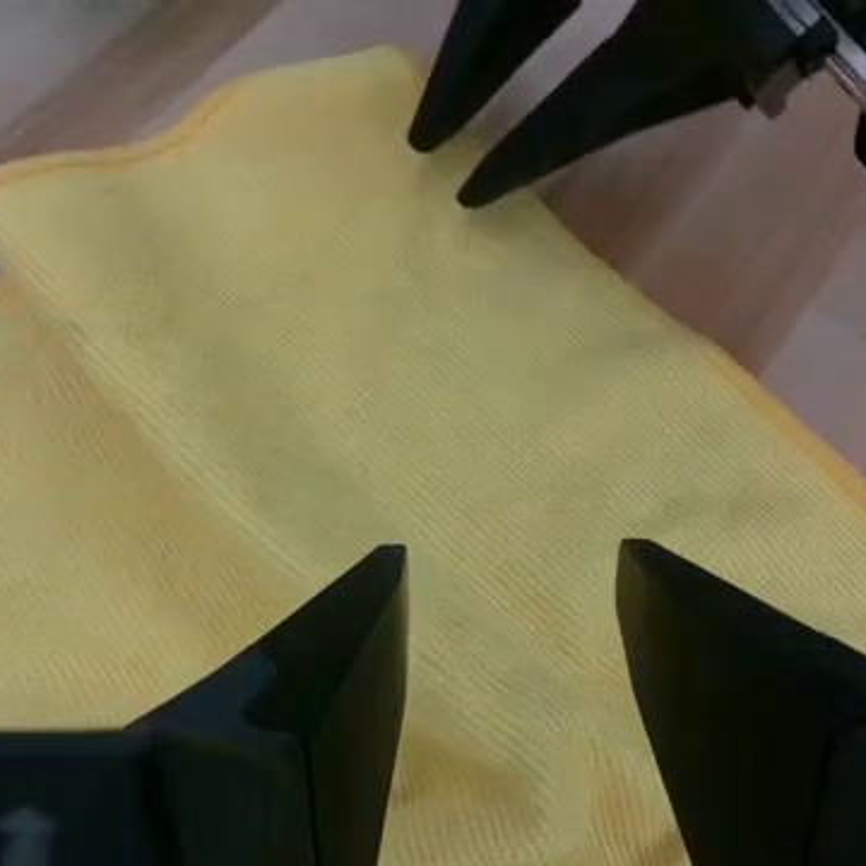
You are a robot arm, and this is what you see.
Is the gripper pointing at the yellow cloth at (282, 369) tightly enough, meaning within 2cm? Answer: No.
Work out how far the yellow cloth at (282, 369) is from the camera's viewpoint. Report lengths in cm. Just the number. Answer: 19.5
